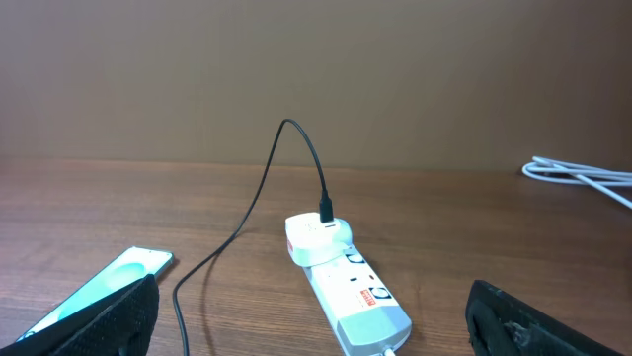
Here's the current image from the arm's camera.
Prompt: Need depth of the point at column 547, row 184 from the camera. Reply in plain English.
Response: The depth is 56.4cm.

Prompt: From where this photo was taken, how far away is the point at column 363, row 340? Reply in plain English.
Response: Estimated at 26.5cm.

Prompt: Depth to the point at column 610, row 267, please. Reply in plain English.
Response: Estimated at 37.3cm.

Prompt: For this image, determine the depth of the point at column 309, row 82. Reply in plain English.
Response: Estimated at 58.4cm.

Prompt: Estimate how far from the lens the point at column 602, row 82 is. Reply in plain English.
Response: Somewhere near 52.6cm.

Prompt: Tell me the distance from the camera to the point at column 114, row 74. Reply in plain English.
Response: About 62.2cm.

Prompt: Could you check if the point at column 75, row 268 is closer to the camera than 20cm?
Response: no

